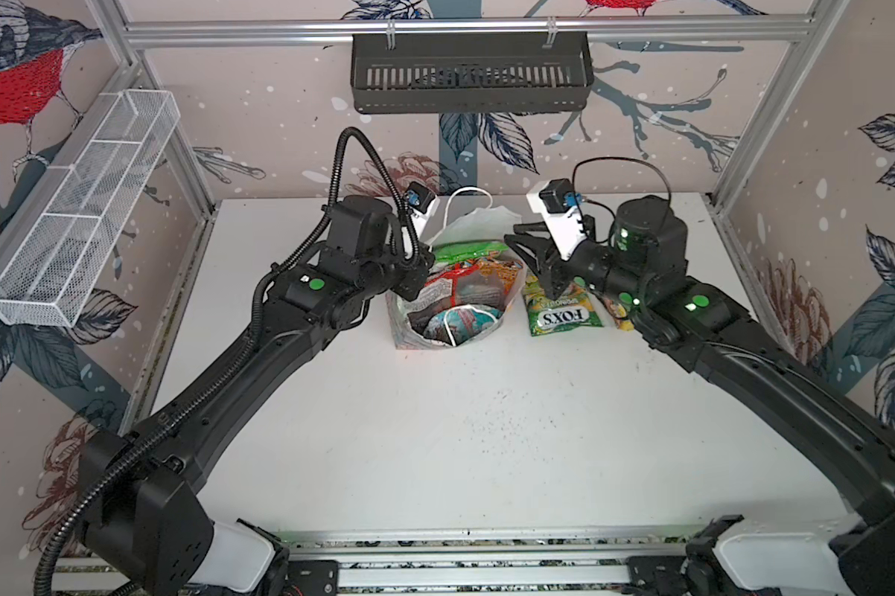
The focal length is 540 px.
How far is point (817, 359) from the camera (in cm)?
96.8
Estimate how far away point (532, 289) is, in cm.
104.9
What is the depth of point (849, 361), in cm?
88.1
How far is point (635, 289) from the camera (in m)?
0.594
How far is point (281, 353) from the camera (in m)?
0.510
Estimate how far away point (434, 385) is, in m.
0.949
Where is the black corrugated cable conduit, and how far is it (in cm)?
(325, 216), 60.0 cm
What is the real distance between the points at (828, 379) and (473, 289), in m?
0.639
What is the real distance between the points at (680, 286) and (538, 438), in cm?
42.0
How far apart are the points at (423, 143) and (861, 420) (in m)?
0.895
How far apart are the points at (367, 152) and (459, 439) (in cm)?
50.6
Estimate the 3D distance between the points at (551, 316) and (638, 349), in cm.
16.6
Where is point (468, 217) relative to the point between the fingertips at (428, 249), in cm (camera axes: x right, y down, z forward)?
6.1, -4.8, 1.9
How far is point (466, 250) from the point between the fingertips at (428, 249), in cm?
8.2
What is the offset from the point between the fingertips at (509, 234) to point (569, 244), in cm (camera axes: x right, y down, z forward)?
6.0, 1.4, -8.7
